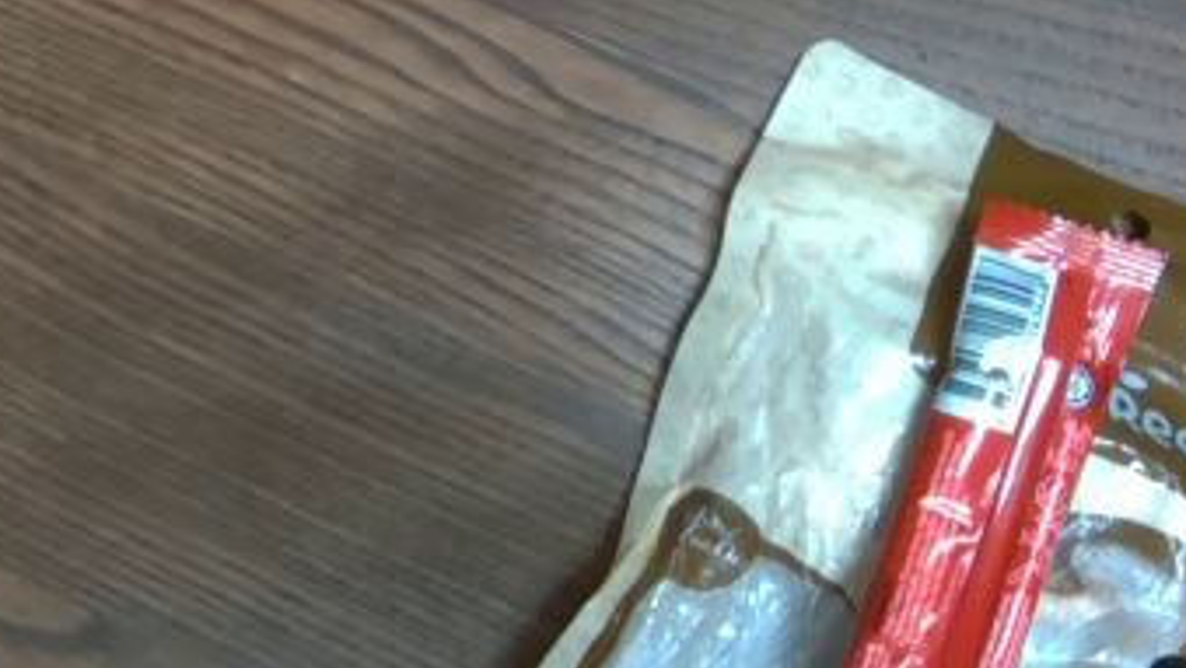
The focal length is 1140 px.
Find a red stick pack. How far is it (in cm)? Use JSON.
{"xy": [1061, 281], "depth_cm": 21.4}
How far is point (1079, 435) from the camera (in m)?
0.212
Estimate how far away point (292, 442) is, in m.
0.260
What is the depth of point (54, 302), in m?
0.264
